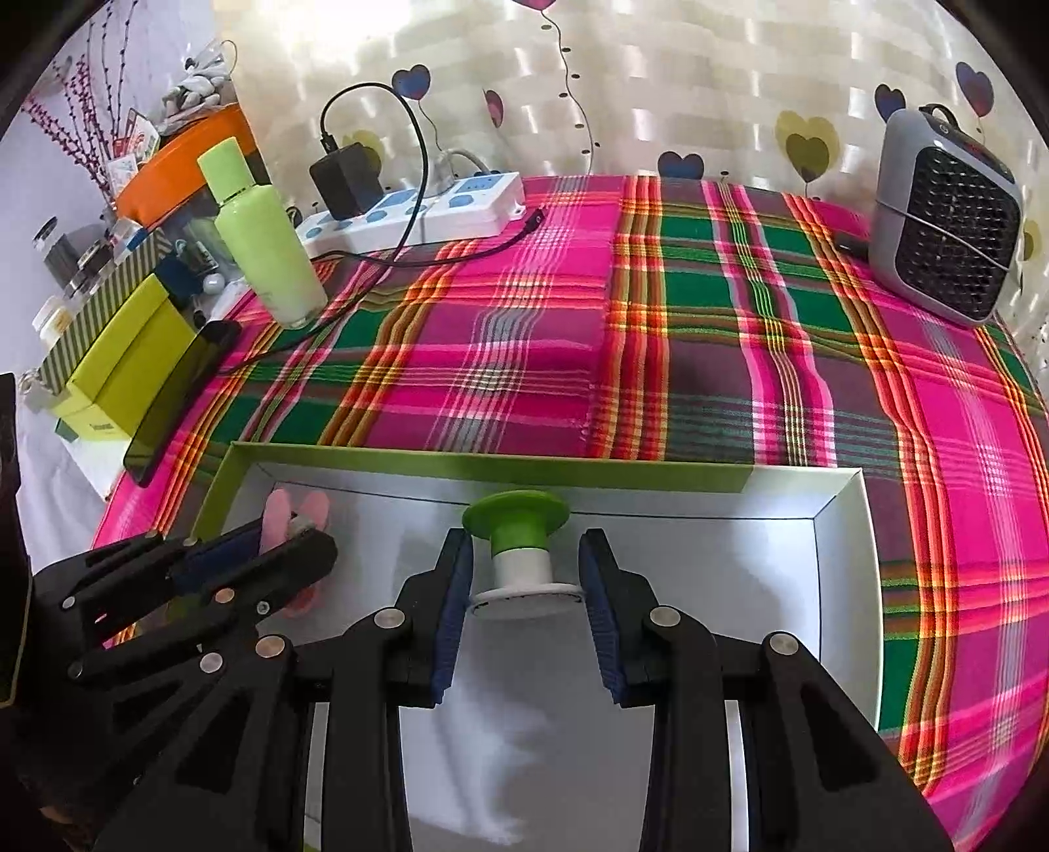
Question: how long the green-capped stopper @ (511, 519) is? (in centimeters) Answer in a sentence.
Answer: End to end, the green-capped stopper @ (511, 519) spans about 3.1 cm.

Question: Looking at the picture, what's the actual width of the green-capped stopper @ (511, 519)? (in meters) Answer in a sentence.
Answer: The real-world width of the green-capped stopper @ (511, 519) is close to 0.016 m.

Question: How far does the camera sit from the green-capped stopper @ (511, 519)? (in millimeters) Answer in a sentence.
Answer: The green-capped stopper @ (511, 519) lies at roughly 113 mm from the camera.

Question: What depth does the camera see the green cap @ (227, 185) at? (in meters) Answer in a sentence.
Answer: The distance between the lens and the green cap @ (227, 185) is 0.165 m.

